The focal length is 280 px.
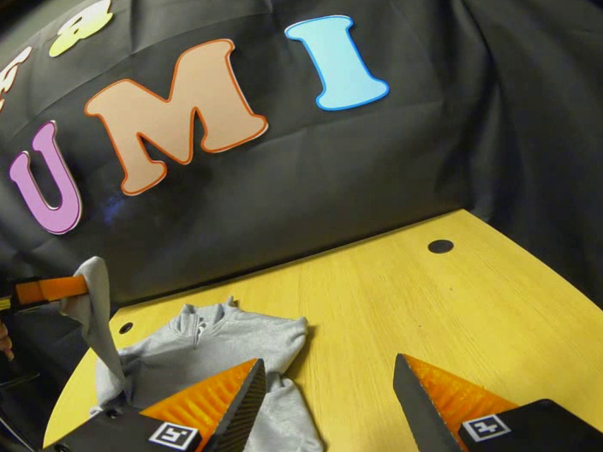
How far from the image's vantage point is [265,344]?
40.3 centimetres

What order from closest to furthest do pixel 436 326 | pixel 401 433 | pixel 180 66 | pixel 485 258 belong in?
1. pixel 401 433
2. pixel 436 326
3. pixel 485 258
4. pixel 180 66

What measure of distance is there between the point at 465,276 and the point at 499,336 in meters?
0.161

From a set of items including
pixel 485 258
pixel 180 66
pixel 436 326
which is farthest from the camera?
pixel 180 66

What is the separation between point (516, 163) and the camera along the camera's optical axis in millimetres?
577

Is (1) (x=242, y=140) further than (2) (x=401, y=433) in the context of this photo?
Yes

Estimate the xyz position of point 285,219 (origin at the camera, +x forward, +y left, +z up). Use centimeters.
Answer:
(65.6, 3.8, 1.8)

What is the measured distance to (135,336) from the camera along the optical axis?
0.563 m

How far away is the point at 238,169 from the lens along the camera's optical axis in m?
0.617

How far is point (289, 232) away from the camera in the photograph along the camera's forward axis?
66.9cm

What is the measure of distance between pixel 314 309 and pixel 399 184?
1.259 feet

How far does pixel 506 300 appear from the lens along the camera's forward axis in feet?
1.064

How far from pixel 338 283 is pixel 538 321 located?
15.19 inches

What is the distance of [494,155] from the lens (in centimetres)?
58.2

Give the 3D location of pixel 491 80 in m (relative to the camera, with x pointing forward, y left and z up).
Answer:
(0.521, -0.504, 0.475)

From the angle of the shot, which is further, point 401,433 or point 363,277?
point 363,277

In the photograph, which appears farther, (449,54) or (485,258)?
(449,54)

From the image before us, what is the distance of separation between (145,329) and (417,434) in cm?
71.6

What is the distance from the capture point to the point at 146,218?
624 mm

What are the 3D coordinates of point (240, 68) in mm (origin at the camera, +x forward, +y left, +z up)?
(543, 152, 425)

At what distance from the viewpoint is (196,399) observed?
0.092 meters

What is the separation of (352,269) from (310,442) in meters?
0.408

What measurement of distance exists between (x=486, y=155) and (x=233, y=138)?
63.9 cm
